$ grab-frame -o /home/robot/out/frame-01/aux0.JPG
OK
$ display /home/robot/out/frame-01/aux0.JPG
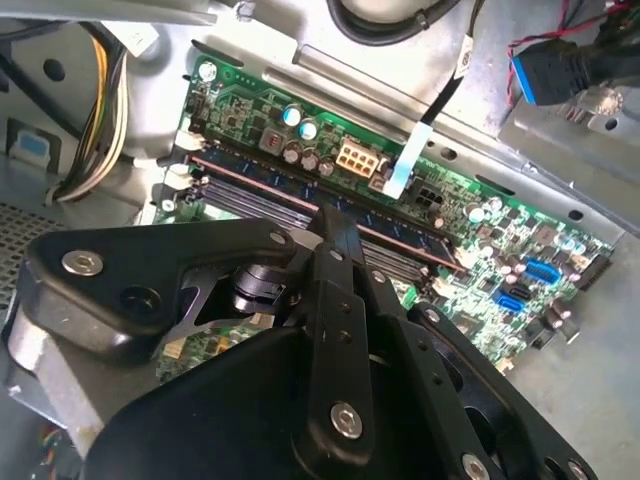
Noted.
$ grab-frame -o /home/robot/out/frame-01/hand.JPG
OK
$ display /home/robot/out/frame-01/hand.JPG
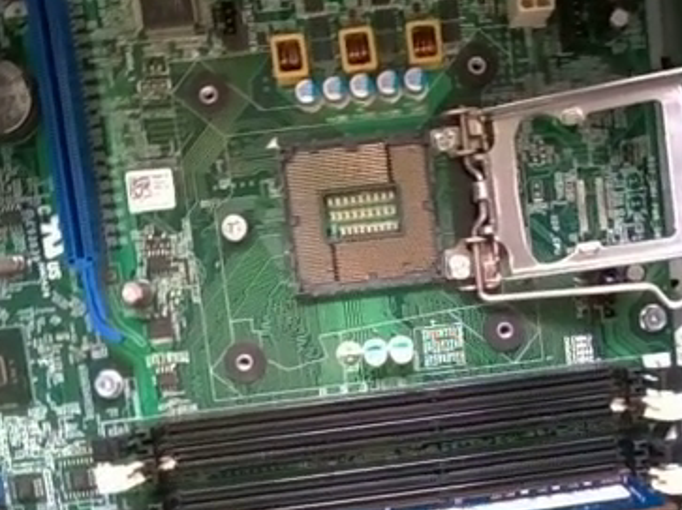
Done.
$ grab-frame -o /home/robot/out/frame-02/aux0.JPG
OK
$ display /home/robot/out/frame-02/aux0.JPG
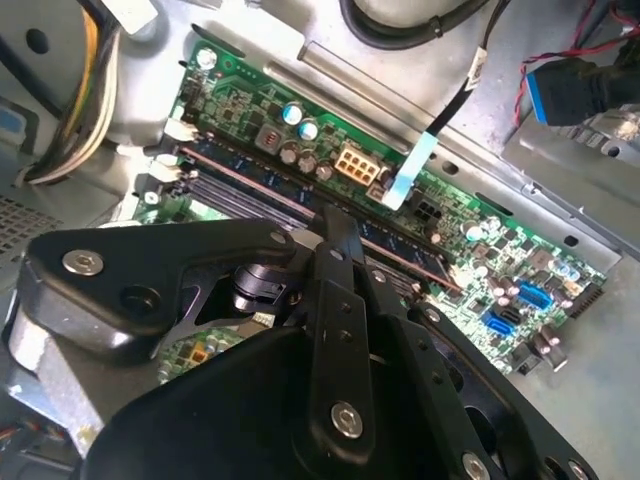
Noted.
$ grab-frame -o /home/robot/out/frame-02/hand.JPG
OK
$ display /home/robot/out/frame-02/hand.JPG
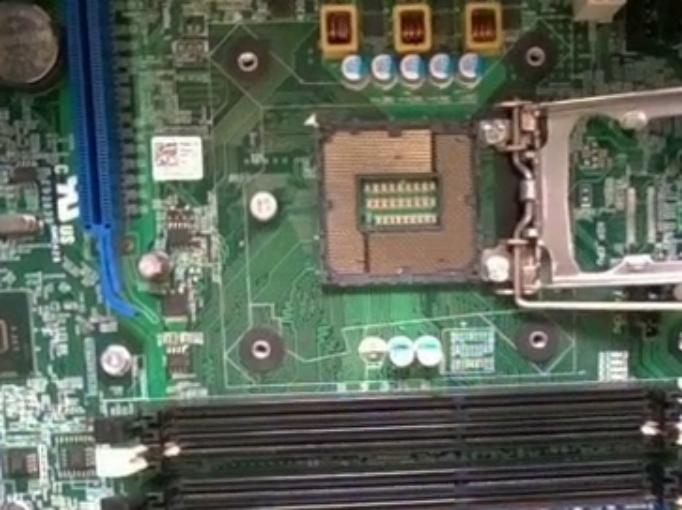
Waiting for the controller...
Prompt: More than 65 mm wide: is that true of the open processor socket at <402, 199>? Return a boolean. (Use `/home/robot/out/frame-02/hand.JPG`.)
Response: False

